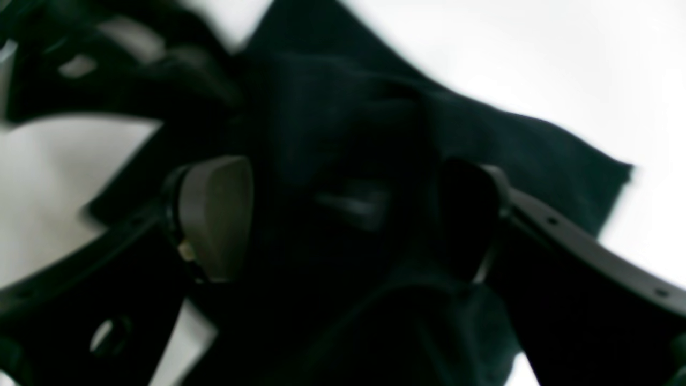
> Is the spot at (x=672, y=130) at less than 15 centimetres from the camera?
No
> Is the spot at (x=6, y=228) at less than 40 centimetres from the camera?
Yes
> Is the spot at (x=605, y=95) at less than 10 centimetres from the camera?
No
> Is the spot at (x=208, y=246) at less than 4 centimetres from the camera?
No
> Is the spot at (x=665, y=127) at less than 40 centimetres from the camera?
Yes
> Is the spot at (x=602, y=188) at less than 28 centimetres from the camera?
Yes
